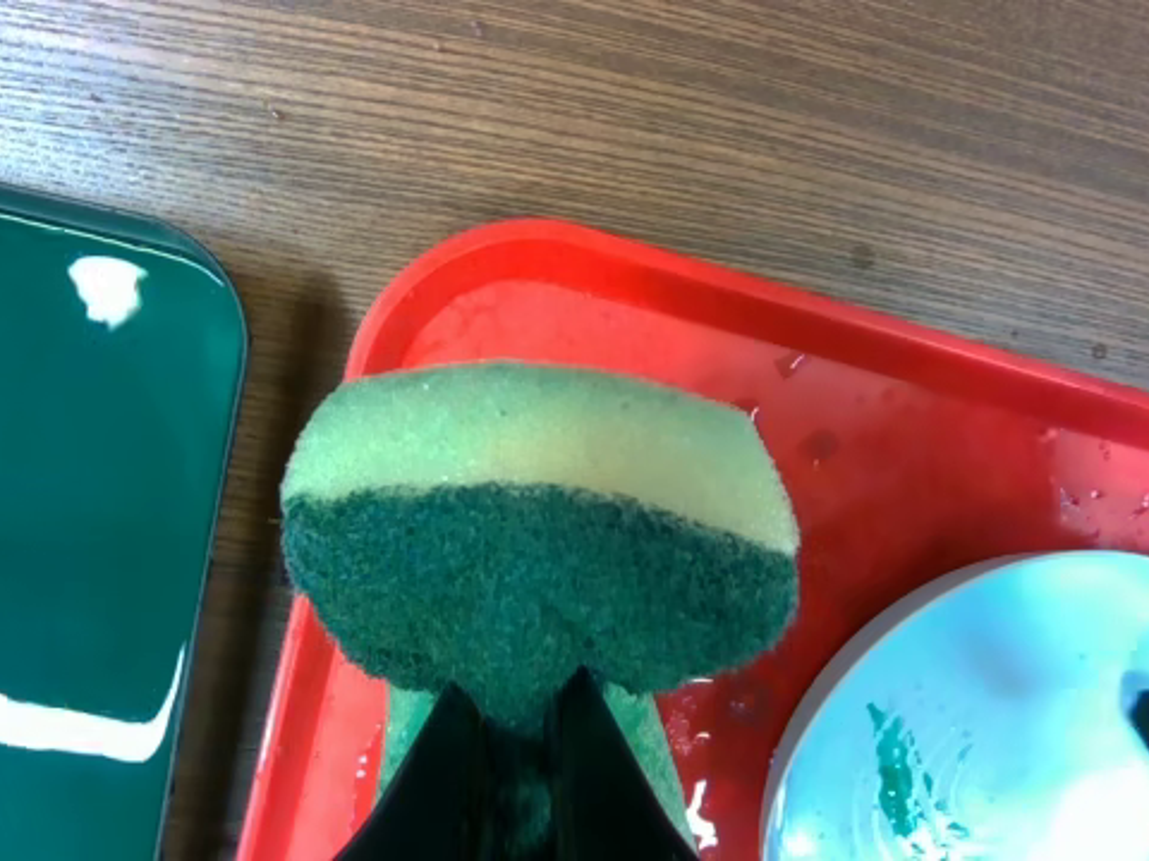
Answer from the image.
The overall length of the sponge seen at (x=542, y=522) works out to 5.7 centimetres.
